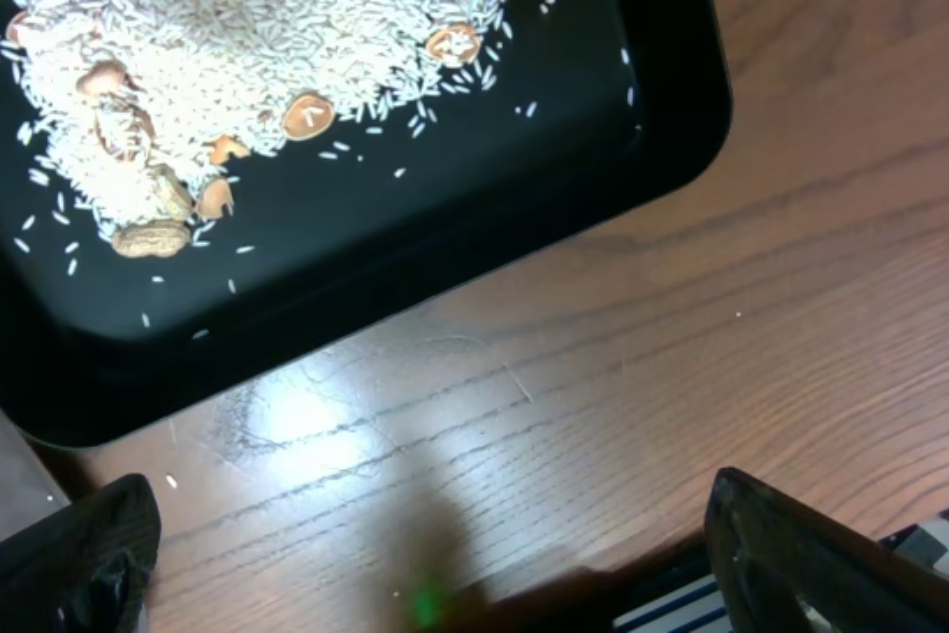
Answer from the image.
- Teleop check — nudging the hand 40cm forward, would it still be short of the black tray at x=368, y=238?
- nope
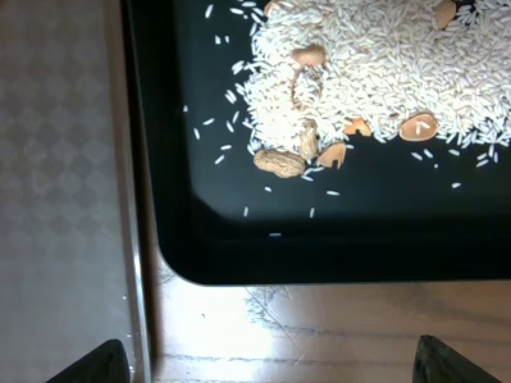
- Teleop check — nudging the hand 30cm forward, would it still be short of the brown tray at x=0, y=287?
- nope
